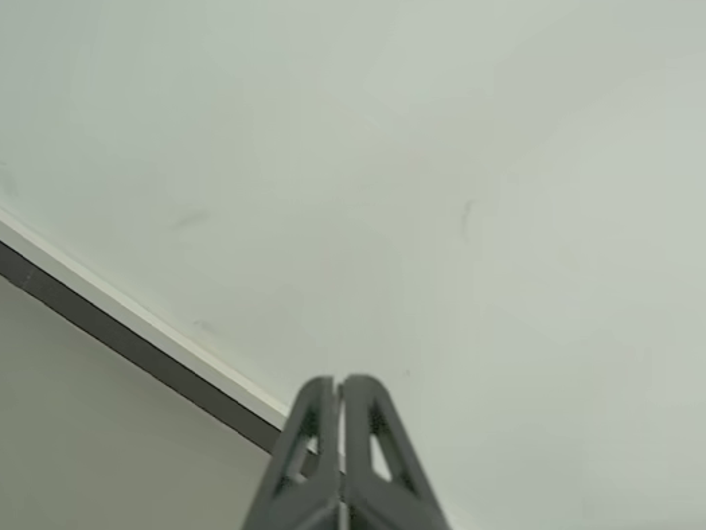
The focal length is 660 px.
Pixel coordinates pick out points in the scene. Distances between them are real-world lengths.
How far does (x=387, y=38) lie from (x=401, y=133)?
0.08 meters

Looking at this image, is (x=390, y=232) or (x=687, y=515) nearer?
(x=390, y=232)

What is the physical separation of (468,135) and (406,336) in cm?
21.1

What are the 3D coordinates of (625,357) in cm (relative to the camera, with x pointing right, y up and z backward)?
(27.1, -9.2, -65.6)

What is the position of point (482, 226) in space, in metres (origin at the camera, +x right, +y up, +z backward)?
(0.118, 0.034, -0.616)

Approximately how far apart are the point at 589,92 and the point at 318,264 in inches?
11.10

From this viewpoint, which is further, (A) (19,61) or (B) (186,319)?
(B) (186,319)

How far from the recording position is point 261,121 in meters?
0.60

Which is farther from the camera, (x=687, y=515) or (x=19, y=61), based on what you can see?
(x=687, y=515)

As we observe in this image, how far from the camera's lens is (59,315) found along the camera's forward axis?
0.70m

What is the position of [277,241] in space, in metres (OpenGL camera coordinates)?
(-0.074, 0.022, -0.647)

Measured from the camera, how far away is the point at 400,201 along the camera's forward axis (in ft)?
2.02

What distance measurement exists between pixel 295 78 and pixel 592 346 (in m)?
0.38

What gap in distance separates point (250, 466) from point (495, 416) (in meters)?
0.28

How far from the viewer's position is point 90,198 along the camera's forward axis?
0.65m

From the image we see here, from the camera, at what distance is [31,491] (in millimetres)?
545

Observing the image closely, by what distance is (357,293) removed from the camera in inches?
26.09

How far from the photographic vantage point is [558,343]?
659 millimetres

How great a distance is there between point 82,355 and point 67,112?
0.25 m

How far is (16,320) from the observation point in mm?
667

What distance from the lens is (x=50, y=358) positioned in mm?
661
